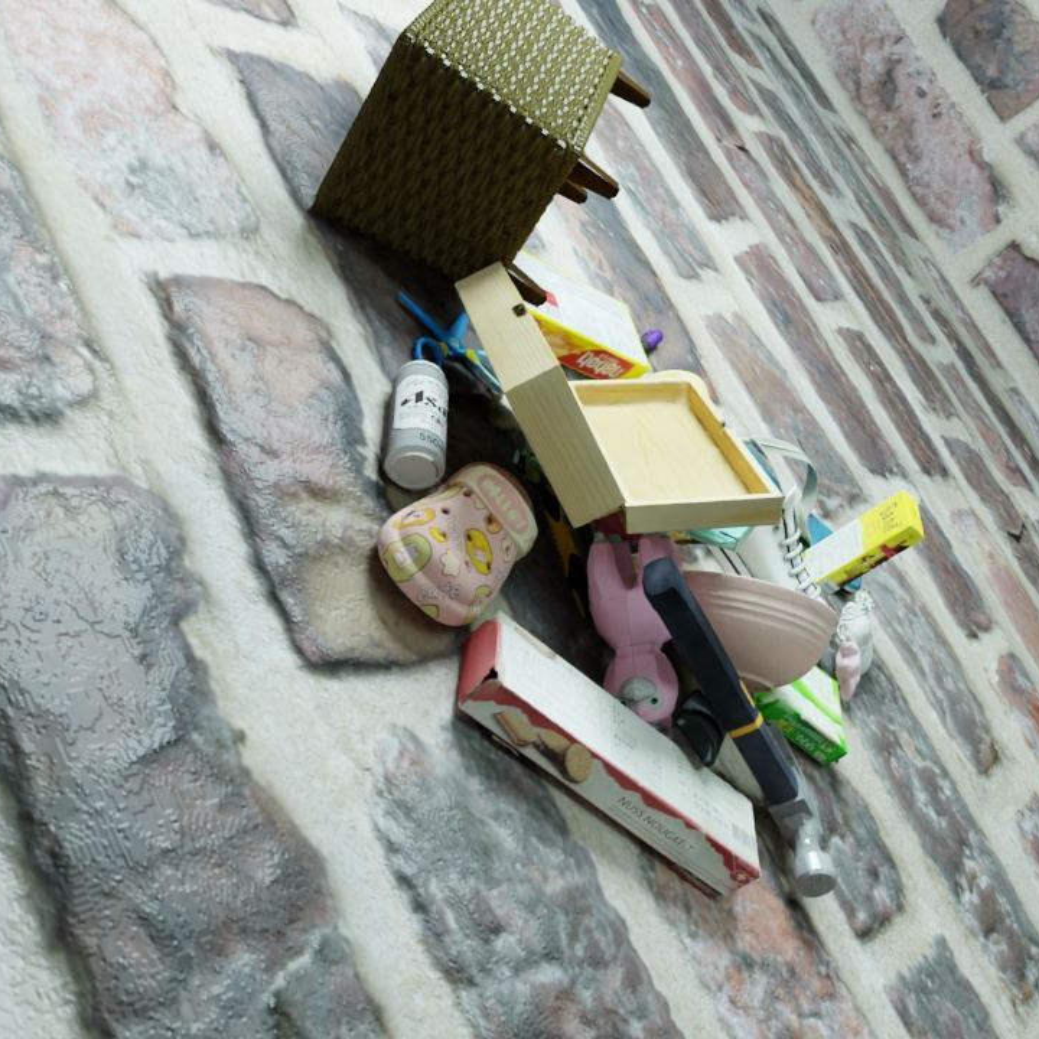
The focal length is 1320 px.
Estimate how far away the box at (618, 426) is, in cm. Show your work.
Opposite edges: (495, 265), (687, 531)
Actual span across the line of sight ≈ 25.9 cm
Apparent span = √((687 - 495)² + (531 - 265)²) = 328 px
Depth = focal length · actual span / apparent span = 1320 · 25.9 / 328 = 104.2 cm
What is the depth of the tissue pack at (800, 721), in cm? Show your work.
Opposite edges: (791, 682), (829, 764)
Actual span across the line of sight ≈ 8.4 cm
Apparent span = √((829 - 791)² + (764 - 682)²) = 90 px
Depth = focal length · actual span / apparent span = 1320 · 8.4 / 90 = 123.2 cm
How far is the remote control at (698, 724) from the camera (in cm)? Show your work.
Opposite edges: (682, 702), (719, 753)
Actual span across the line of sight ≈ 5.1 cm
Apparent span = √((719 - 682)² + (753 - 702)²) = 63 px
Depth = focal length · actual span / apparent span = 1320 · 5.1 / 63 = 106.9 cm
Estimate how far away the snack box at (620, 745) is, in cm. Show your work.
Opposite edges: (464, 648), (761, 873)
Actual span across the line of sight ≈ 26.7 cm
Apparent span = √((761 - 464)² + (873 - 648)²) = 373 px
Depth = focal length · actual span / apparent span = 1320 · 26.7 / 373 = 94.5 cm
